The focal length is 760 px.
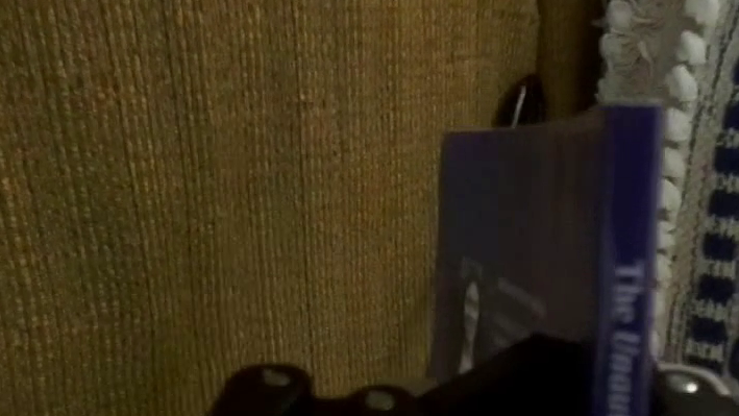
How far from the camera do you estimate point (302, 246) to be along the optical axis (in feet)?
1.106

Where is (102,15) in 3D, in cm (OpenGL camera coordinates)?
(-9.0, 6.5, -27.4)

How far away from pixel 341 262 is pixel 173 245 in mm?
81

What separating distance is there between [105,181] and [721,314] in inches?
11.42

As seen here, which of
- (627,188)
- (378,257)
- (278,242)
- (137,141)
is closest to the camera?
(627,188)

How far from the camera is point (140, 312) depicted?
0.969 feet

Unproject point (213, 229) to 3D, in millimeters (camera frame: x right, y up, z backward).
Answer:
(-62, -9, -310)

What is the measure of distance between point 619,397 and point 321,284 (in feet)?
0.776

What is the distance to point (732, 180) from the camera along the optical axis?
362 millimetres

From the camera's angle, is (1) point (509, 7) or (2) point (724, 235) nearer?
(2) point (724, 235)

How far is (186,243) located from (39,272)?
5.4cm

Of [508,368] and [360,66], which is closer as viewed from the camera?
[508,368]

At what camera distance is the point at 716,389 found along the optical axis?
0.402 feet

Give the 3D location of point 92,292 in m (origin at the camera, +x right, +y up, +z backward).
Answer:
(-0.101, -0.031, -0.284)

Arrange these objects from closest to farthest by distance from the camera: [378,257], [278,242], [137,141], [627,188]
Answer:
[627,188], [137,141], [278,242], [378,257]

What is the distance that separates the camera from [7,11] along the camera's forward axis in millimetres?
257

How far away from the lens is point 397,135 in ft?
1.183

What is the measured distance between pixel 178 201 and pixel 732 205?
25.7cm

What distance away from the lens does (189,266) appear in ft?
1.003

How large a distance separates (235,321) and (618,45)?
25.1cm

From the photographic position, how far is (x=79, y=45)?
0.270m

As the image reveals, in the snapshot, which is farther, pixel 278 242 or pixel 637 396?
pixel 278 242

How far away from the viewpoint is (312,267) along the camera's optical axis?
1.120 feet
